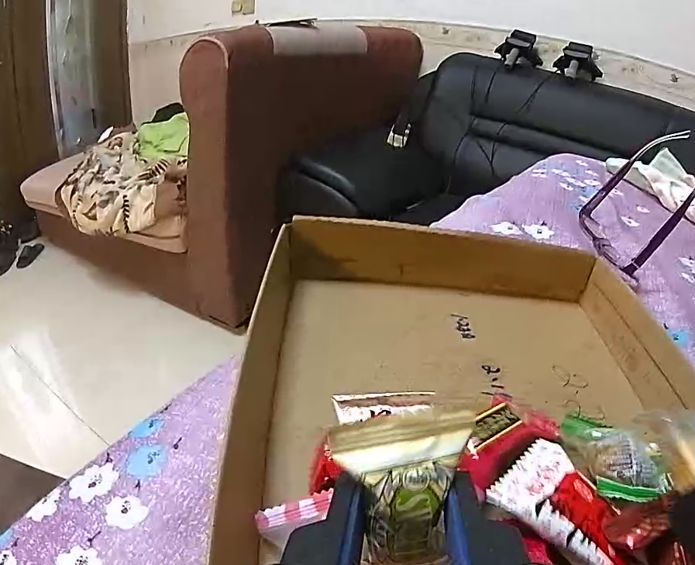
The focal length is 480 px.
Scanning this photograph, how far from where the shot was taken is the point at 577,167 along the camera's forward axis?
1.961 feet

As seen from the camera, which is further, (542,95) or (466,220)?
(542,95)

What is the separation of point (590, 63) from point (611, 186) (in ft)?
4.253

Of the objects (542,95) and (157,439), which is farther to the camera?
(542,95)

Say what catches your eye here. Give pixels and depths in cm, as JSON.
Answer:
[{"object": "shallow brown cardboard box", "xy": [431, 257], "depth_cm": 28.9}, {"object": "small gold-and-green foil snack packet", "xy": [404, 483], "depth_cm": 10.0}]

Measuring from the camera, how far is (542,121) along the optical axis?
4.580 ft

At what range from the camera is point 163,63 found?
103.35 inches

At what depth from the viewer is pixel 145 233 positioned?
4.874 ft

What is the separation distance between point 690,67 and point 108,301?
232.6 cm

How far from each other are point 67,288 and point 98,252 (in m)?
0.243

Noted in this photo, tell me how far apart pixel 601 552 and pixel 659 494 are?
0.027 m

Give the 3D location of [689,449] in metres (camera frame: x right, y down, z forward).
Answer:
(0.103, 0.047, 0.110)

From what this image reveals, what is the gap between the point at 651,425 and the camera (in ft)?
0.422

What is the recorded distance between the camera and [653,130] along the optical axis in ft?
4.022

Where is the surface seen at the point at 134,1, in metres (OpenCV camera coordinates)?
(-1.459, -1.929, 2.565)

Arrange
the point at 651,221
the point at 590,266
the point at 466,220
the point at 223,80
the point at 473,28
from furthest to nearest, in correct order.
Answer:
the point at 473,28, the point at 223,80, the point at 651,221, the point at 466,220, the point at 590,266

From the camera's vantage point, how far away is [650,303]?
12.15 inches

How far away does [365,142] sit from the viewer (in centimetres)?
150.7
